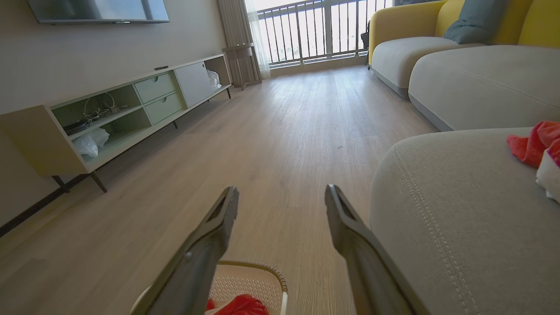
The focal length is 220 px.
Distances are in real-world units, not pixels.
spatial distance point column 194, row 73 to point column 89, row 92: 0.937 m.
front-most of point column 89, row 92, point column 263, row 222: Point column 263, row 222.
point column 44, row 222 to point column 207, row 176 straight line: 0.851 m.
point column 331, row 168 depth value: 1.014 m.
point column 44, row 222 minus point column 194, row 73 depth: -0.860 m.
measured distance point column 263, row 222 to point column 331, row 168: 0.416 m.
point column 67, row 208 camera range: 1.125 m.
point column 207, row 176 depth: 1.157 m.
